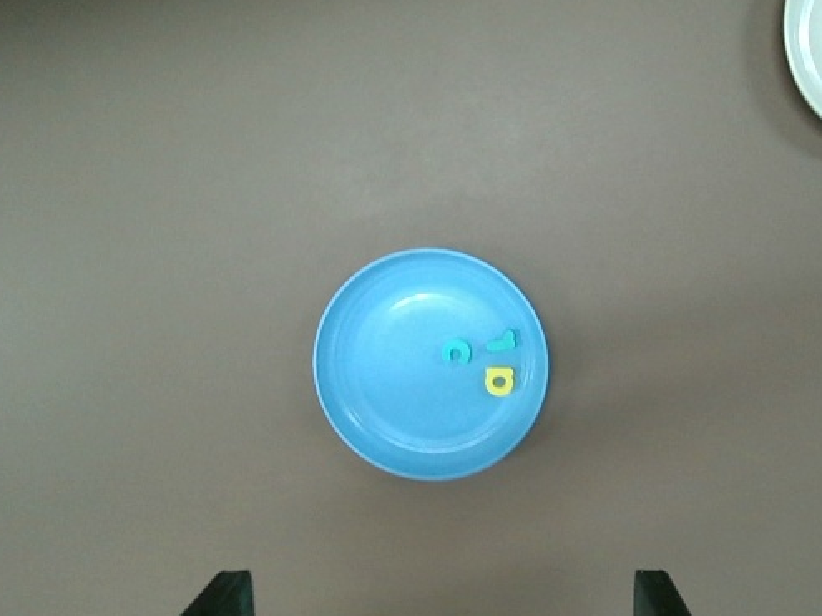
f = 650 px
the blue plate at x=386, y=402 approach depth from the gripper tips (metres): 0.400
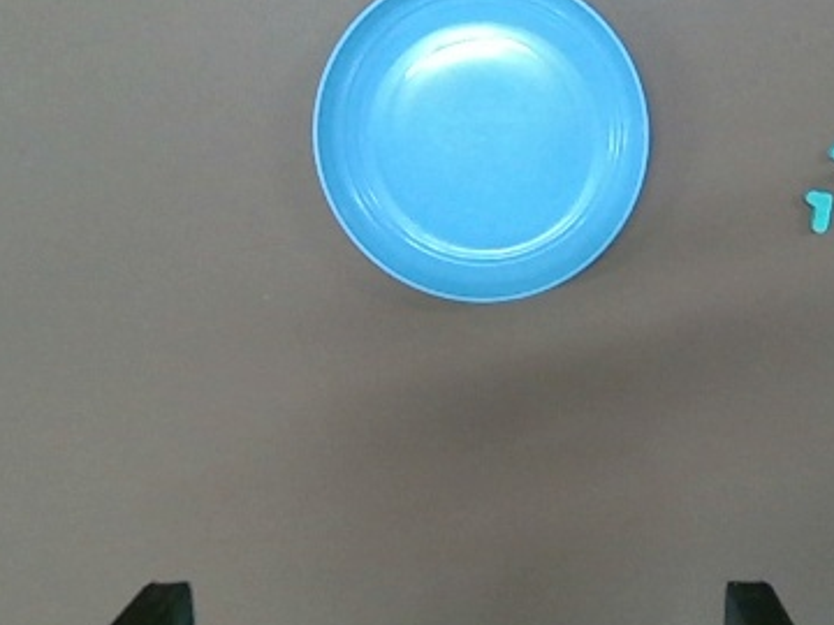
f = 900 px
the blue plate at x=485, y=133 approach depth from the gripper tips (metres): 0.393
